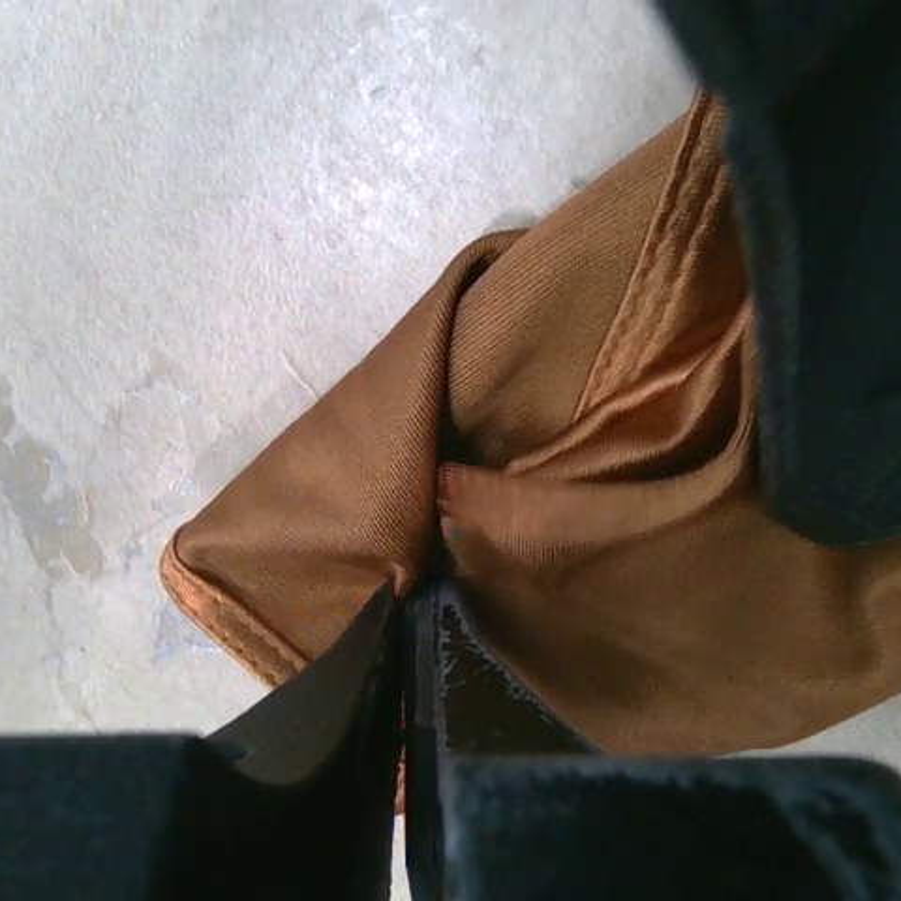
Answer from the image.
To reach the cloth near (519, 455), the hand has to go right.
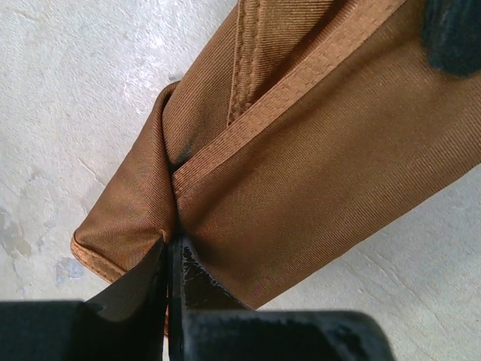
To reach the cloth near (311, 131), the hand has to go right.
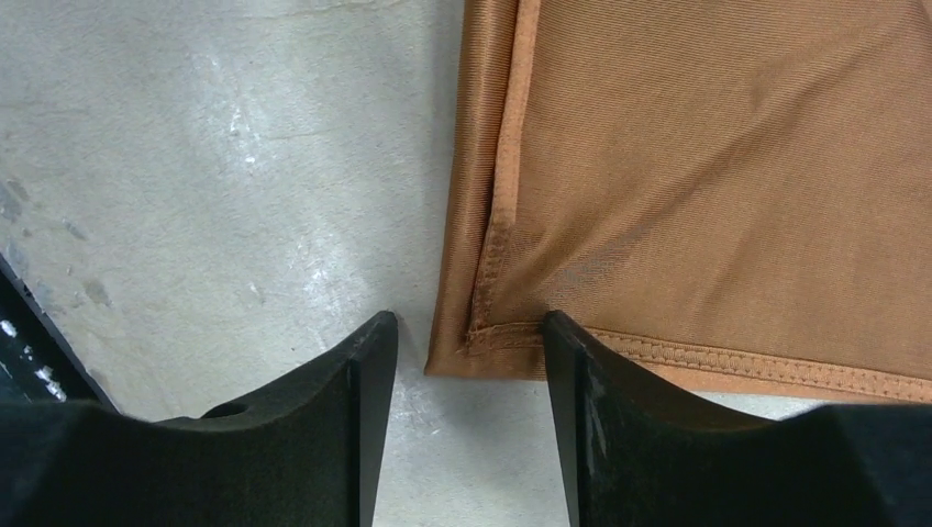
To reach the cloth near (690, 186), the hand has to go right.
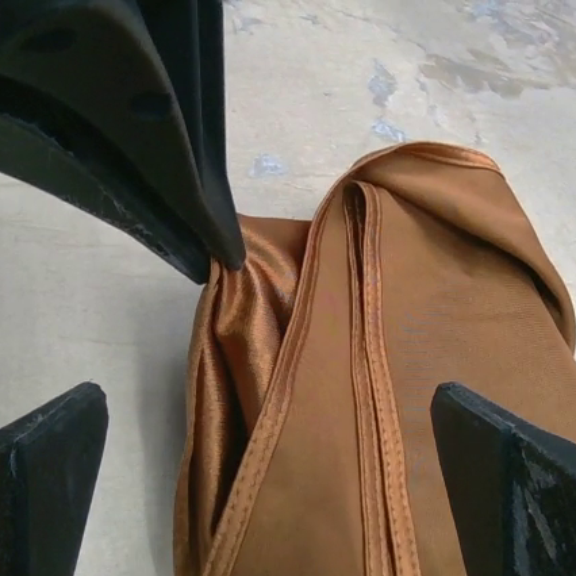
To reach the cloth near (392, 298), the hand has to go right.
